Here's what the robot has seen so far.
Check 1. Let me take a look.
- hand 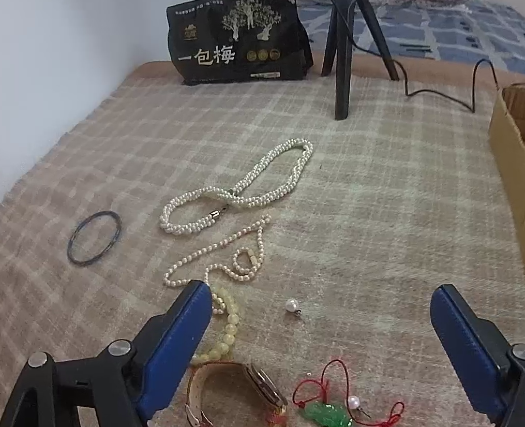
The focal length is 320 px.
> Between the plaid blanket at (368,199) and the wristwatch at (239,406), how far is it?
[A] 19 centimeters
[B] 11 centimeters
A
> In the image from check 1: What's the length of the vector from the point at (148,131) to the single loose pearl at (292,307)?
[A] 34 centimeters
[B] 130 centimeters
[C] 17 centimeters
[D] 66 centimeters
A
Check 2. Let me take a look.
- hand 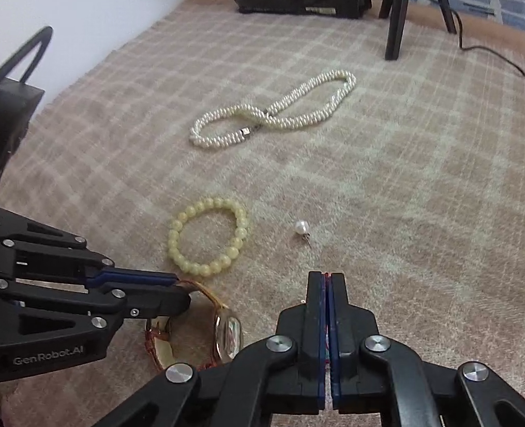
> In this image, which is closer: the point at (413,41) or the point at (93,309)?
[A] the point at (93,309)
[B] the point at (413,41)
A
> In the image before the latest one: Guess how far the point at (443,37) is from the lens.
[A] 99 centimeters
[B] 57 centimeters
B
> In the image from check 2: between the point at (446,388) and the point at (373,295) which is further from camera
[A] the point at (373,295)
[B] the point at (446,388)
A
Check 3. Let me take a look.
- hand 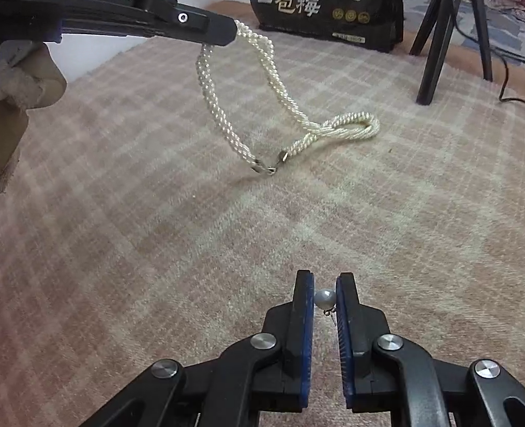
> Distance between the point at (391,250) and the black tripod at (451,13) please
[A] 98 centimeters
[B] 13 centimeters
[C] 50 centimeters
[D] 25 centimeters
D
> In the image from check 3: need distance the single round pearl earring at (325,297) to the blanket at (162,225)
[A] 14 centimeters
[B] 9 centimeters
A
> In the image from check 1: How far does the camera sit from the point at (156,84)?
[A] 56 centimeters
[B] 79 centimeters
A
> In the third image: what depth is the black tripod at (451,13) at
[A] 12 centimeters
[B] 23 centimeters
B
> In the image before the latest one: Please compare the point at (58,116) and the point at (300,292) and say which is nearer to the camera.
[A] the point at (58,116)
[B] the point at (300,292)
B
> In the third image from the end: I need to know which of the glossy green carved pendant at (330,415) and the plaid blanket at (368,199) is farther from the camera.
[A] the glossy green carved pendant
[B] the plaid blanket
B
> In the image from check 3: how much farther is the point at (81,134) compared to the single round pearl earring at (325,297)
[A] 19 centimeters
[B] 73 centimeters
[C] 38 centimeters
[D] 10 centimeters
A
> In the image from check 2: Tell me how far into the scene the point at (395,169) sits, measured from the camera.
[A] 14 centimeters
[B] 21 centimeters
B
